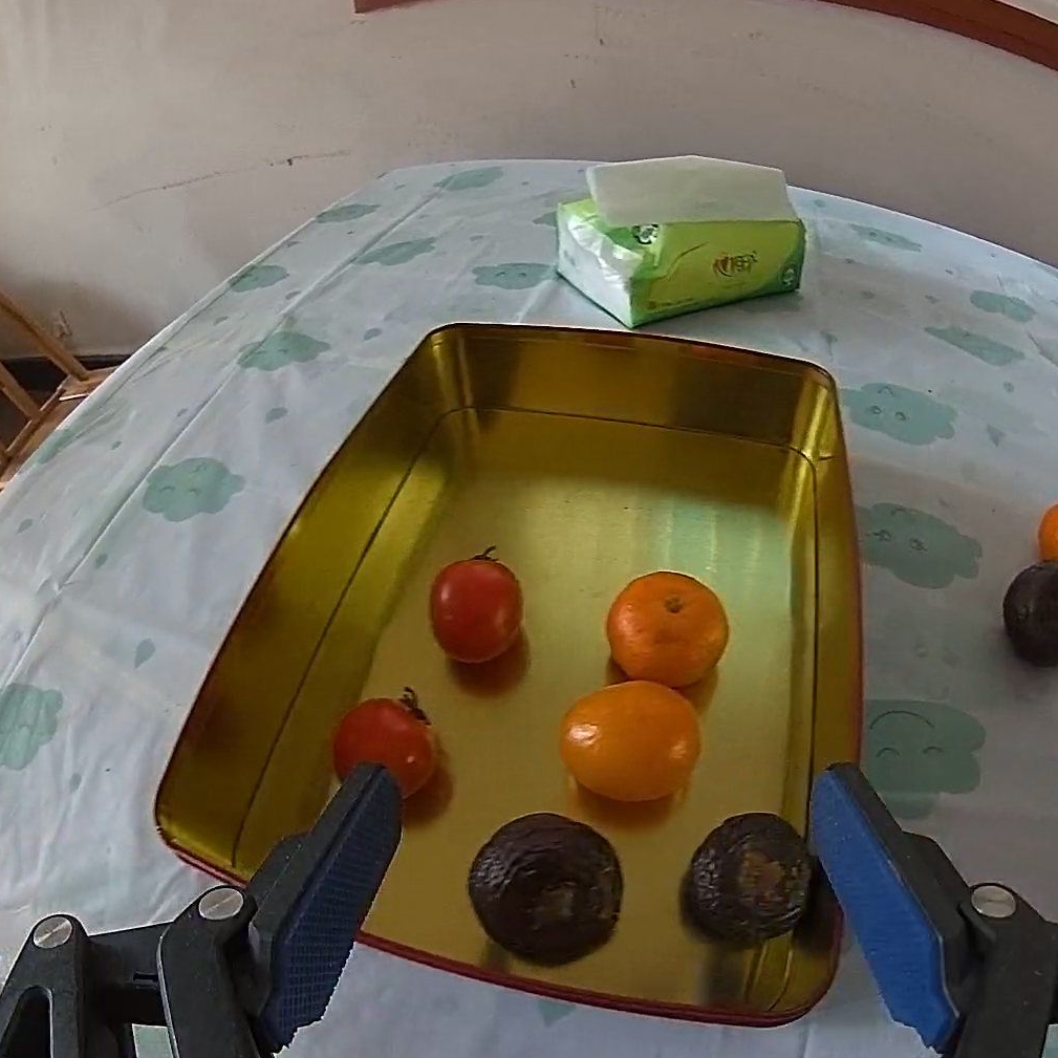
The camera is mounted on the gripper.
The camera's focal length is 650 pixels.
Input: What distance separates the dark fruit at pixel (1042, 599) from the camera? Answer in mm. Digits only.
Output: 202
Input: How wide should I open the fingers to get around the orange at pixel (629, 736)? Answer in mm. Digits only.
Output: 39
